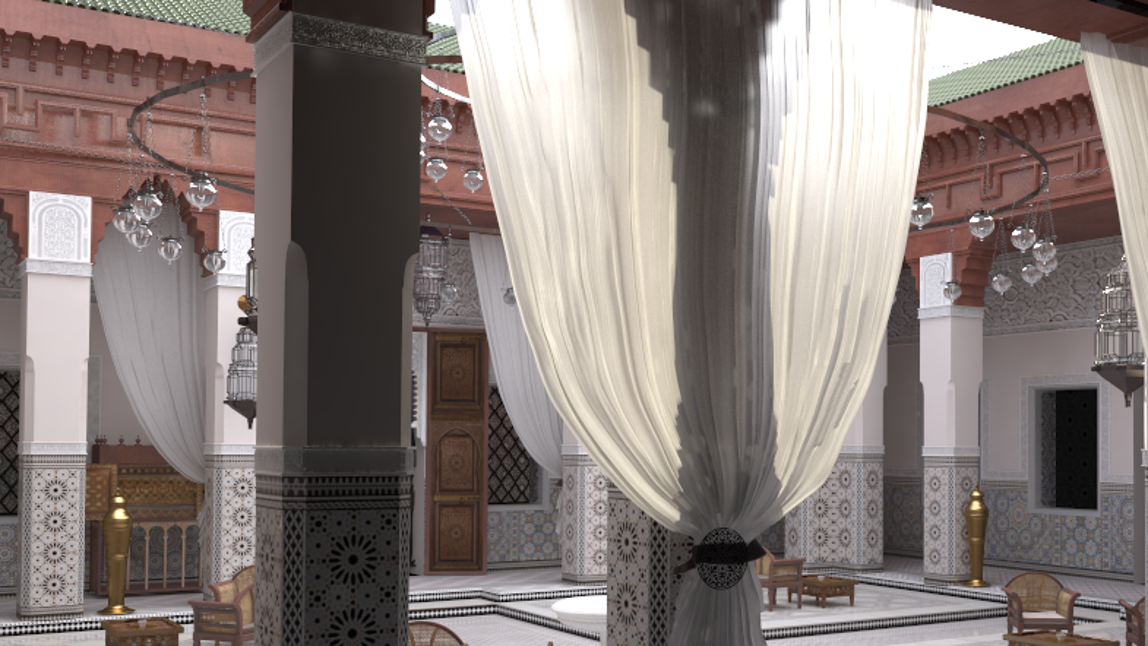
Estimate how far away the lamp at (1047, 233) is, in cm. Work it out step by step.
Edges: (1045, 180), (1050, 273)
Physical size ≈ 34.6 cm
Size in the image = √((1050 − 1045)² + (273 − 180)²) = 93 px
Focal length ≈ 1300 px
Distance = focal length × physical size ÷ size in the image = 1300 × 34.6 ÷ 93 = 483.7 cm
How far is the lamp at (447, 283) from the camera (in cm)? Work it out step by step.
Edges: (448, 225), (457, 299)
Physical size ≈ 34.5 cm
Size in the image = √((457 − 448)² + (299 − 225)²) = 75 px
Distance = focal length × physical size ÷ size in the image = 1300 × 34.5 ÷ 75 = 598.0 cm
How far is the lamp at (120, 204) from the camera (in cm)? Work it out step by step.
Edges: (127, 118), (131, 229)
Physical size ≈ 34.5 cm
Size in the image = √((131 − 127)² + (229 − 118)²) = 111 px
Distance = focal length × physical size ÷ size in the image = 1300 × 34.5 ÷ 111 = 404.1 cm
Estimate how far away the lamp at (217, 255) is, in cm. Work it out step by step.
Edges: (214, 178), (214, 274)
Physical size ≈ 36.6 cm
Size in the image = 274 − 178 = 96 px
Distance = focal length × physical size ÷ size in the image = 1300 × 36.6 ÷ 96 = 495.6 cm
